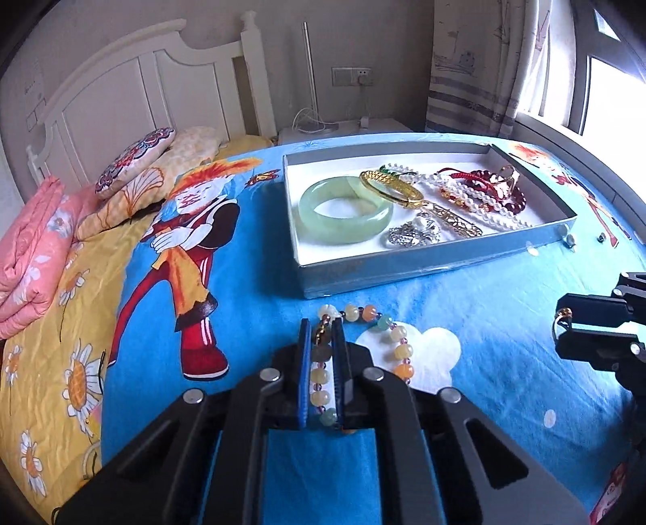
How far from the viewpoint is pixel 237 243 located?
0.671 feet

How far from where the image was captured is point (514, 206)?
0.193 metres

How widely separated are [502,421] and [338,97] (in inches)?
43.73

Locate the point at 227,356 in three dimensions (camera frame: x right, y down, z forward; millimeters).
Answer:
(-57, 55, 136)

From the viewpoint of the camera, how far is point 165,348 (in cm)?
14.0

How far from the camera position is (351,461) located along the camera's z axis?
92 mm

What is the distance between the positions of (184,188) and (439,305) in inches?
13.16

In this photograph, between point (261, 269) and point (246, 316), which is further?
point (261, 269)

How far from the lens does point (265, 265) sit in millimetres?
184

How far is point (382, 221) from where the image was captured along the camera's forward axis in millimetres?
183

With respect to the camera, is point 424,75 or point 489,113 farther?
point 424,75

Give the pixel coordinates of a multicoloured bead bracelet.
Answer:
(398, 347)

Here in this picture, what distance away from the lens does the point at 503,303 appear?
0.459ft

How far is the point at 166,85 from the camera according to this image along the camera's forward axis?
2.140 feet

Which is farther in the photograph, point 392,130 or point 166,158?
point 392,130

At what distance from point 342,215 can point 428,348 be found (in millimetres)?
133

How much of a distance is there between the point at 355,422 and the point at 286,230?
169mm

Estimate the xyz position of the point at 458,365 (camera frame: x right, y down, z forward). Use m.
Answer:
(0.078, 0.056, 0.118)

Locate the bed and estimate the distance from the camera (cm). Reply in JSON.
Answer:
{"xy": [250, 283], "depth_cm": 17.3}

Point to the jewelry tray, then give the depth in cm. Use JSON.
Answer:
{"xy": [404, 271], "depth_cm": 15.3}
